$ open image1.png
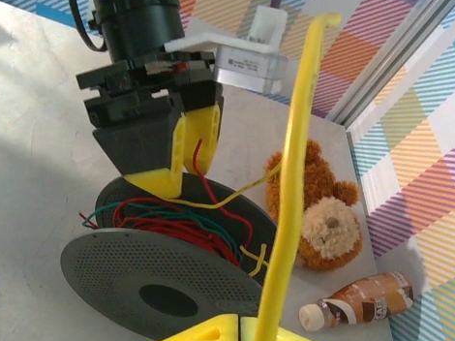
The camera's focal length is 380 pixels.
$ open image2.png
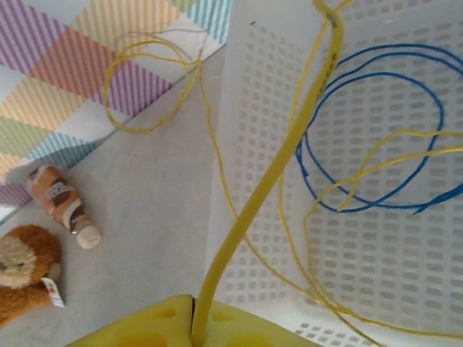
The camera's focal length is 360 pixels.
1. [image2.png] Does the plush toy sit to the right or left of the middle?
left
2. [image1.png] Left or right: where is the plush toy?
right
